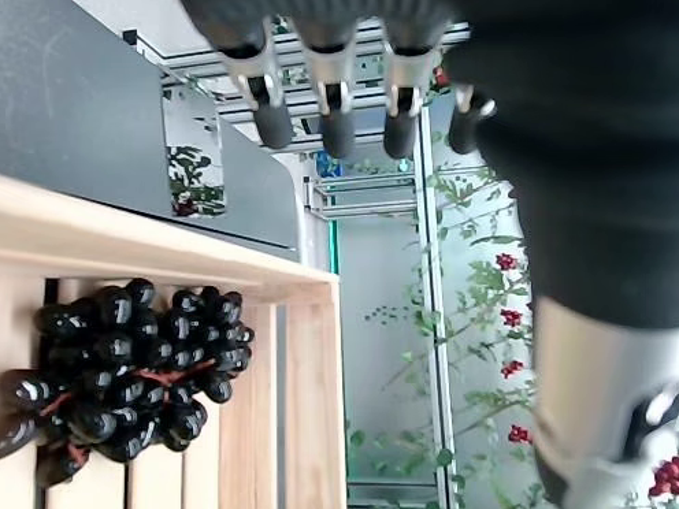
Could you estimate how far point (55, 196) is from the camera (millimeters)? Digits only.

125

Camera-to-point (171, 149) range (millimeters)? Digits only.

423

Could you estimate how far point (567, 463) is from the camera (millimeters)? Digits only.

70

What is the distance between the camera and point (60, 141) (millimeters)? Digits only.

310

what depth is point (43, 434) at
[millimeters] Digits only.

232

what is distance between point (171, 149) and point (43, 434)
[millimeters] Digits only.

268

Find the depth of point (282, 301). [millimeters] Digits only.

411

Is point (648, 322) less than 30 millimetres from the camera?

no

